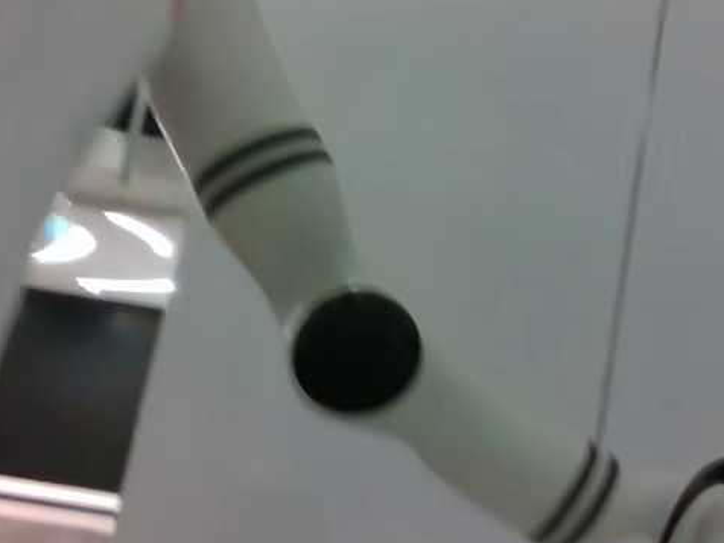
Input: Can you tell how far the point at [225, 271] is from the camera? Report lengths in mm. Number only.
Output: 732
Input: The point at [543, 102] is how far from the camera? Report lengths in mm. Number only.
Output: 761
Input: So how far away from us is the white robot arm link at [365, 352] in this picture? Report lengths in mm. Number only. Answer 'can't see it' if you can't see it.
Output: 439
